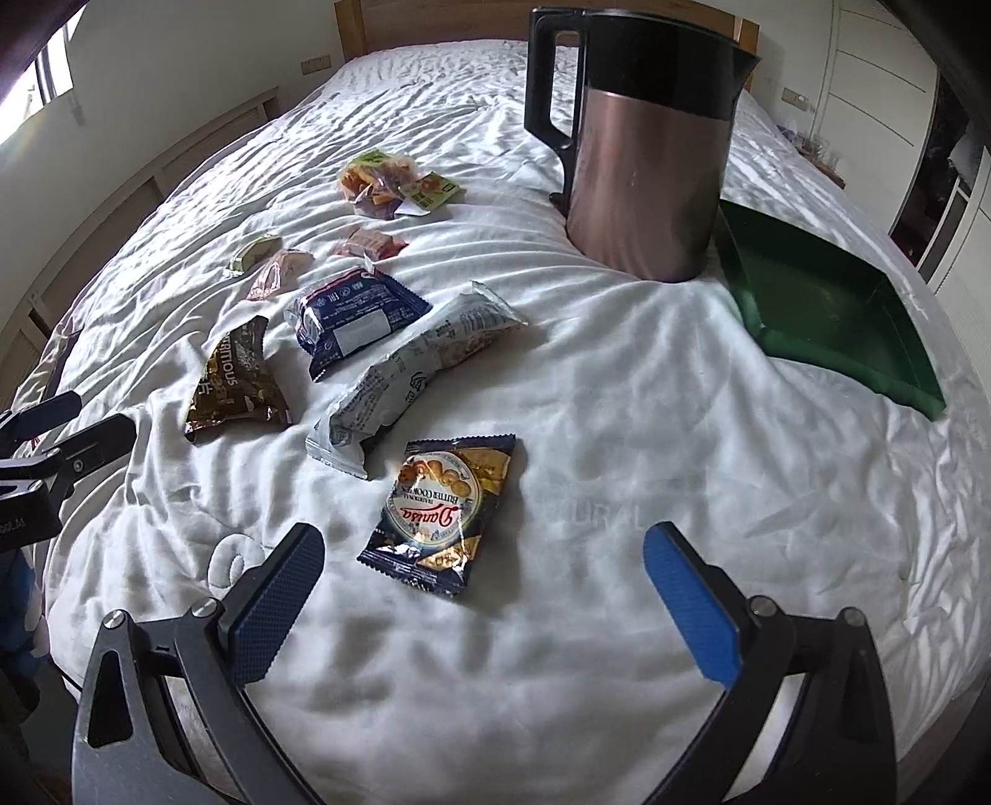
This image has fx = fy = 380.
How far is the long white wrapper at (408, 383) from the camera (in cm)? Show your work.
Actual size ≈ 14.6 cm
Opposite edges: (326, 462), (499, 296)
Apparent size = √((499 − 326)² + (462 − 296)²) = 240 px
Distance = focal length × actual size / apparent size = 380 × 14.6 / 240 = 23.1 cm
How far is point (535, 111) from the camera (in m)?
0.283
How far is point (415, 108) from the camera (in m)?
0.617
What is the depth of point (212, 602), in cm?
6.4
